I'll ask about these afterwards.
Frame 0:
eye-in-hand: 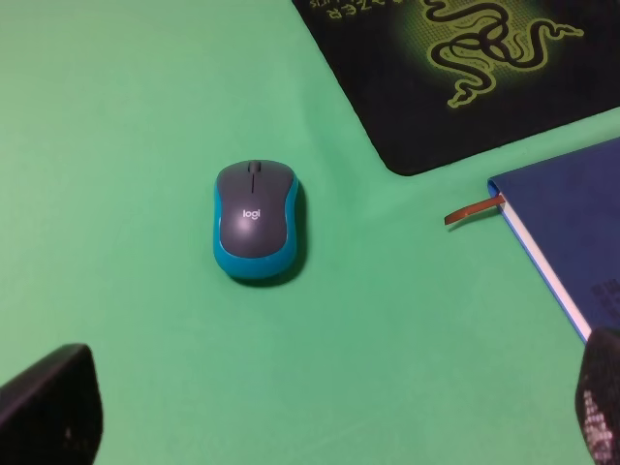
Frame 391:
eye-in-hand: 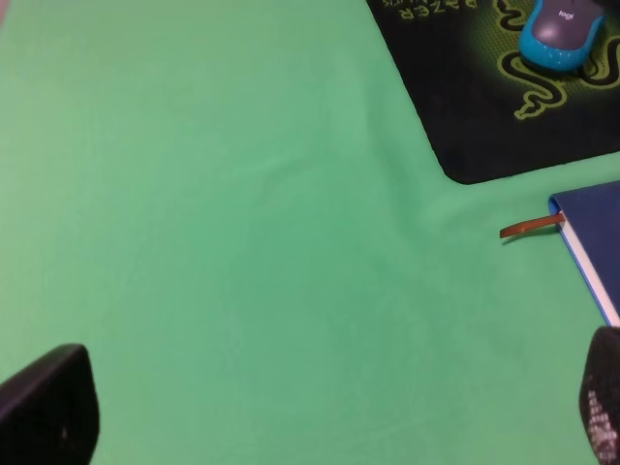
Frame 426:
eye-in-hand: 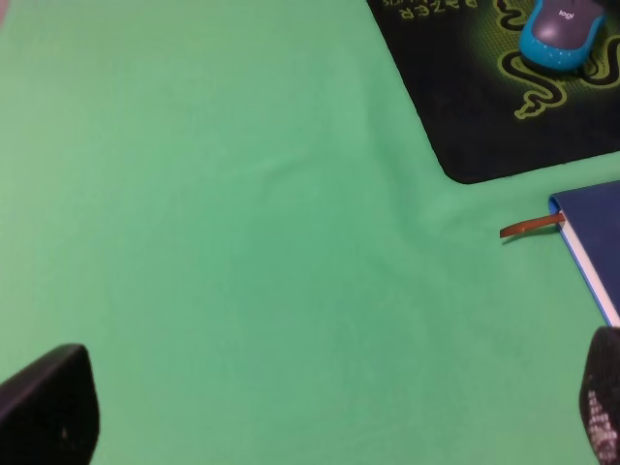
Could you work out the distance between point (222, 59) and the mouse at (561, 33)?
10.8 in.
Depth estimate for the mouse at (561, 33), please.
18.4 in.
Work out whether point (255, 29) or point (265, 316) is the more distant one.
Point (255, 29).
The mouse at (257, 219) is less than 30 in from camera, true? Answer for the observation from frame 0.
Yes.
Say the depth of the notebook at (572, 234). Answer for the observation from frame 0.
15.6 in.
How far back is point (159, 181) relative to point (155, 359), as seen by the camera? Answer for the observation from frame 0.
2.9 in.
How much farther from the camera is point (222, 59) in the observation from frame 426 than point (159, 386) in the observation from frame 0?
5.9 in.
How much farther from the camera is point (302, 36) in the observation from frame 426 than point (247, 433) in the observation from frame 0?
7.1 in.
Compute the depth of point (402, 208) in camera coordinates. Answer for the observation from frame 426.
16.6 in.
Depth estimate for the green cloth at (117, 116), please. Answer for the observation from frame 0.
18.7 in.
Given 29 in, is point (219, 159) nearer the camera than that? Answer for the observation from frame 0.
Yes.
